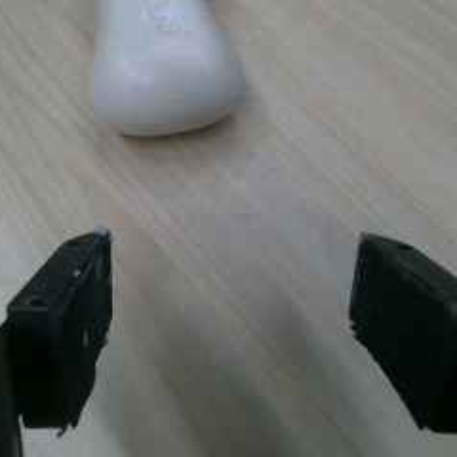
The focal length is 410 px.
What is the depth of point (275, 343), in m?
0.128
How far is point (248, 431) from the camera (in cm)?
12.0
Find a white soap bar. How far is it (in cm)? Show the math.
Position in the image: (166, 79)
Opposite edges: (92, 67), (240, 67)
Size in pixels = 240 - 92 = 148 px
Actual size ≈ 4.8 cm
Depth = focal length · actual size / size in pixels = 410 · 4.8 / 148 = 13.3 cm
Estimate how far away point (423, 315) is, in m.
0.072
